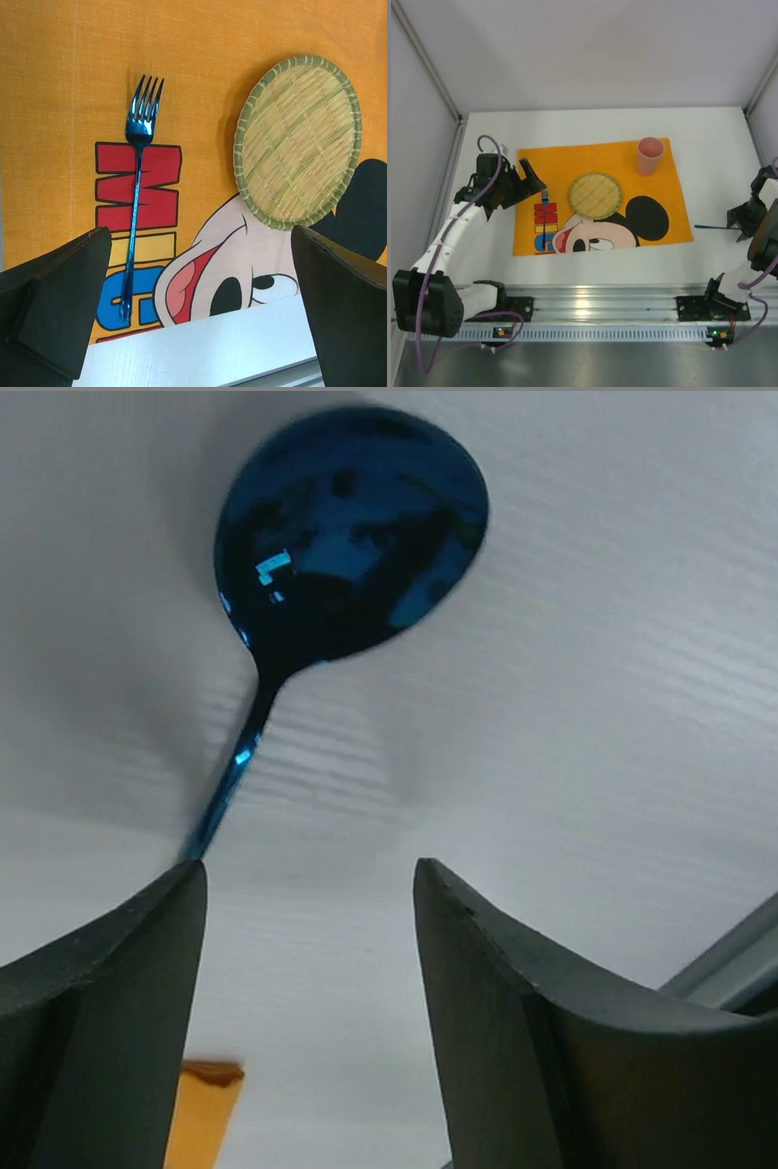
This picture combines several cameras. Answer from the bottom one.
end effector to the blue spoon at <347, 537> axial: 0.8 inches
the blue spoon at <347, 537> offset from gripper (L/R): right 0.3 inches
